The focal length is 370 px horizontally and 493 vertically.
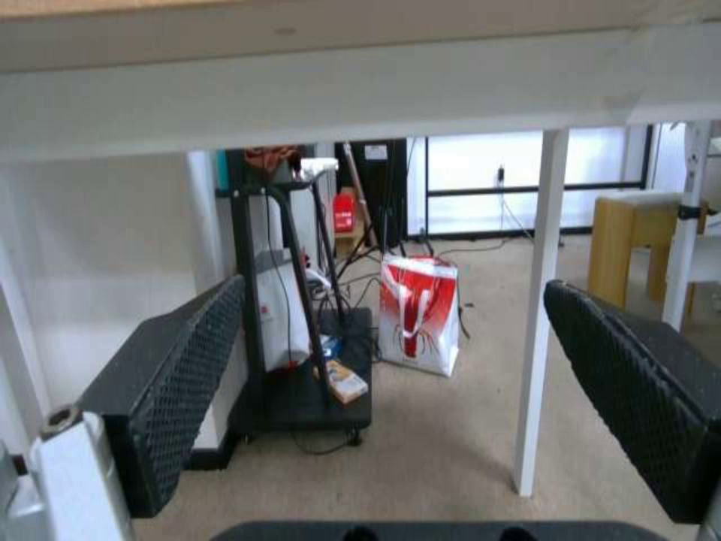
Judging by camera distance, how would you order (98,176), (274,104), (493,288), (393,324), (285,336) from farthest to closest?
(493,288) > (393,324) > (285,336) > (98,176) > (274,104)

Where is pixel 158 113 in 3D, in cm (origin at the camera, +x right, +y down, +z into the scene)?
(-14.7, -8.6, 25.9)

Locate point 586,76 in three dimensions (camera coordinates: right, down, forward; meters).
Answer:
(0.155, -0.103, 0.251)

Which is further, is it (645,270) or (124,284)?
(645,270)

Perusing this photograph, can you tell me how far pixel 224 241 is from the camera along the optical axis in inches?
42.51

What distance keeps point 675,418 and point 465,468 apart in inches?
40.26

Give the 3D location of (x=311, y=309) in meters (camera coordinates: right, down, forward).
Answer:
(-0.150, 0.080, 1.059)

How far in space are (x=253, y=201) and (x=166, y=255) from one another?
350 millimetres

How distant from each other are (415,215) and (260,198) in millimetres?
1902

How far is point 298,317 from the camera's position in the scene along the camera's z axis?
1.190m

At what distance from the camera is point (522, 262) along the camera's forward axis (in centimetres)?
247.9

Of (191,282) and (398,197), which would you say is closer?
(191,282)

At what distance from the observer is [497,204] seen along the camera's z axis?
2960mm

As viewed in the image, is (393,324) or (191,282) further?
(393,324)

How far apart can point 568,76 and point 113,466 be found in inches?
11.53

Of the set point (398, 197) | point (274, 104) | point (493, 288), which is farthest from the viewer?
point (398, 197)

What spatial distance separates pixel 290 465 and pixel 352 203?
5.814 feet

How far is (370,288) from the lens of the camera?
2.082m

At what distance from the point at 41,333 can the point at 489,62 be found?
1184 millimetres

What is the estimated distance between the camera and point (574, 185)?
8.995 feet

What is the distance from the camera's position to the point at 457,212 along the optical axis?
2.987 m

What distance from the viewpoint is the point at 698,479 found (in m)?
0.069

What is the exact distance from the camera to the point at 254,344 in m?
1.082
